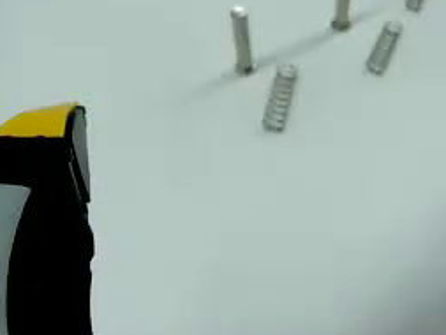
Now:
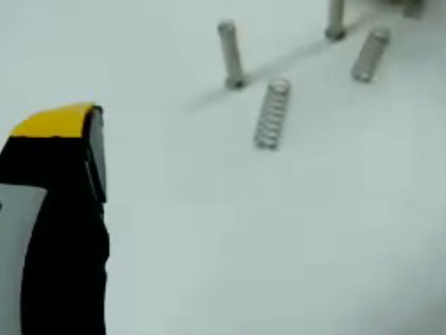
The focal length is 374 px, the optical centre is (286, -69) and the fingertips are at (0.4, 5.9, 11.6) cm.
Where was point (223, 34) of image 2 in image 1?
[234, 20]
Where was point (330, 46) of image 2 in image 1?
[335, 36]
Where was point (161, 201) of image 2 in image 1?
[167, 182]
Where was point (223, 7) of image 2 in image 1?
out of view
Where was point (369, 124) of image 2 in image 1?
[377, 112]
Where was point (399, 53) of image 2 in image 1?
[407, 46]
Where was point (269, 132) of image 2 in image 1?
[277, 115]
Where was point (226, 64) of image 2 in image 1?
[236, 50]
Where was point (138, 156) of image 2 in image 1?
[144, 138]
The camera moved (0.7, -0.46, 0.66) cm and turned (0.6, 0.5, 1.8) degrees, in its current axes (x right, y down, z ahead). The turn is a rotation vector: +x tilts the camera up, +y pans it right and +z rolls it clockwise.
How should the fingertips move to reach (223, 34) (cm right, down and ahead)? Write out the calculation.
Match in image 1: (234, 20)
Lens distortion: too large to triangulate
Depth ≈ 23.3 cm
Right of the camera ≈ -4.1 cm
Down from the camera ≈ 6.6 cm
From the fingertips = (right, down, depth) − fingertips = (-4.1, 6.6, 23.3) − (0.4, 5.9, 11.6) = (-4.5, 0.7, 11.7) cm
If I closed now, would that point be between the fingertips? no
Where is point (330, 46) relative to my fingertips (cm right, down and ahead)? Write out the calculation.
Match in image 1: (335, 36)
Lens distortion: small
With the camera's turn undone = (335, 36) rotated by (-0.6, -0.5, -1.8) degrees = (335, 39)
Parallax in y = 39 − 46 = -7 px, too small to triangulate
Depth ≈ 29.3 cm
Right of the camera ≈ 3.6 cm
Down from the camera ≈ 9.3 cm
From the fingertips = (right, down, depth) − fingertips = (3.6, 9.3, 29.3) − (0.4, 5.9, 11.6) = (3.2, 3.4, 17.7) cm
If I closed now, would that point be between the fingertips? no
